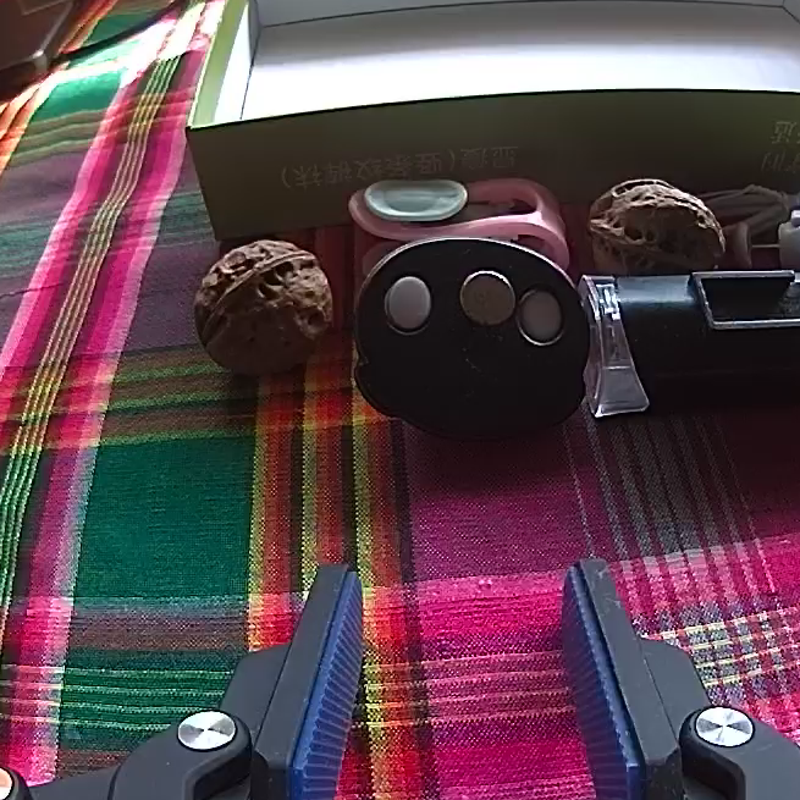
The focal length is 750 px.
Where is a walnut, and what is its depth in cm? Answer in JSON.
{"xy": [265, 305], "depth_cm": 14.7}
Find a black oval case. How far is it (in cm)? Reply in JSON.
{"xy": [467, 336], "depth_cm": 14.1}
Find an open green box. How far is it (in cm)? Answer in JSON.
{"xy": [583, 141], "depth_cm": 17.8}
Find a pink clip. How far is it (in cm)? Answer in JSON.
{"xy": [461, 208], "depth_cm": 16.2}
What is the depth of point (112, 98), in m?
0.255
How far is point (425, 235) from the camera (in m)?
0.162
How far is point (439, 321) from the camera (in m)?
0.142
